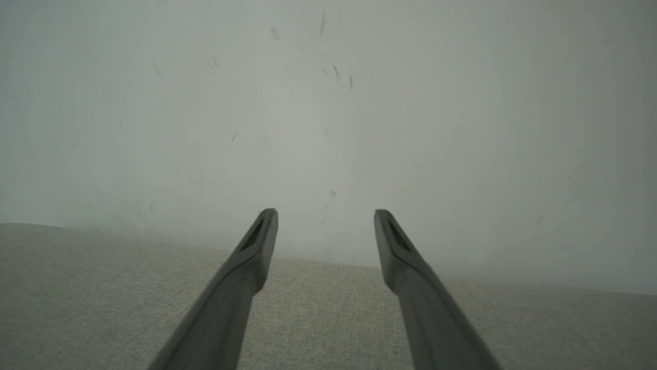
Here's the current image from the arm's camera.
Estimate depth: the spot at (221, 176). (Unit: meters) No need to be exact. around 0.39 m
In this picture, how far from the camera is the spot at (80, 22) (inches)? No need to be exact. around 15 in
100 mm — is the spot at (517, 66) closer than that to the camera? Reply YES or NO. NO
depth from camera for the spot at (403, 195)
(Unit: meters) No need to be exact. around 0.33 m
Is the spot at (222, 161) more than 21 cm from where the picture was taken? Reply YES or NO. YES
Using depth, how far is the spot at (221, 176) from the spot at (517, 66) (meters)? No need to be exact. around 0.40 m
